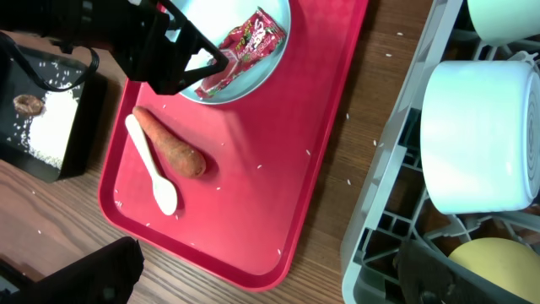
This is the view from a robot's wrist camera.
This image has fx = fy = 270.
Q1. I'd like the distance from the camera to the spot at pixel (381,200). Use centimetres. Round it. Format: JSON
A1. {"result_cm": 20}

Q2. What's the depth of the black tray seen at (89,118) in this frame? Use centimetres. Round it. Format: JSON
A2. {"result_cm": 41}

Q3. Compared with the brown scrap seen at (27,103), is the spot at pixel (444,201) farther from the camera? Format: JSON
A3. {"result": false}

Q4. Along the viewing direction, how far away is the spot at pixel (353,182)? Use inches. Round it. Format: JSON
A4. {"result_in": 12}

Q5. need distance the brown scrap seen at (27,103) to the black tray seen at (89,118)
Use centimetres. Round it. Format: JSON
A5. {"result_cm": 14}

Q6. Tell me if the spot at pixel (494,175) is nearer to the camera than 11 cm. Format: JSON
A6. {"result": false}

